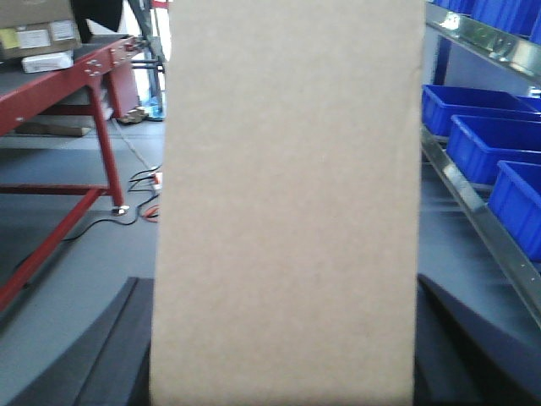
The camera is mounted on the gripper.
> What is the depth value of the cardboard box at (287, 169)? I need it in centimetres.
About 7.5 cm.
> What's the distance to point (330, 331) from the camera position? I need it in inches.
About 2.9 in.
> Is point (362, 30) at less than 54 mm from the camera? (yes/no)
No.
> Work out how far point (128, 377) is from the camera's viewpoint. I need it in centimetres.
About 6.9 cm.
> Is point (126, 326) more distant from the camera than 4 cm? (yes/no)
Yes.
